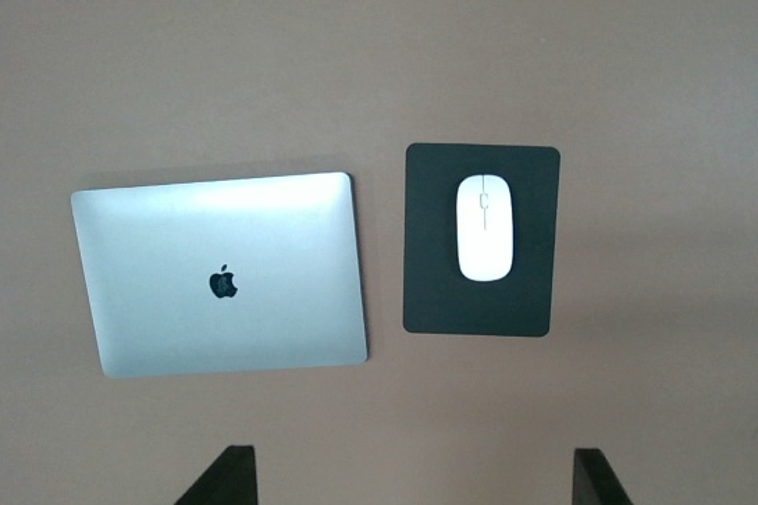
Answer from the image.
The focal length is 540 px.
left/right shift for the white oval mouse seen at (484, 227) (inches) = right: 1.9
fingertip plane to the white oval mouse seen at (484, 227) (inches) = 16.0
